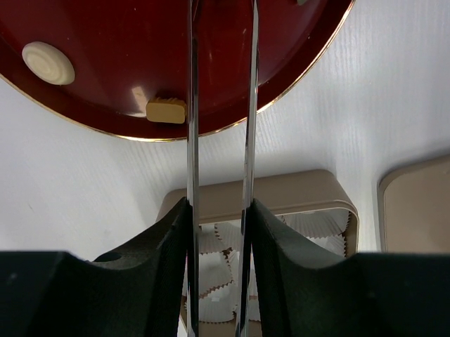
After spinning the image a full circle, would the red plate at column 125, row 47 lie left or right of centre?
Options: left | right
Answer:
left
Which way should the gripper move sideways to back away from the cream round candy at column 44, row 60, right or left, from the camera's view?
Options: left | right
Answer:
right
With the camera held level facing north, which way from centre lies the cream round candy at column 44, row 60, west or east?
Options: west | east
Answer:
west
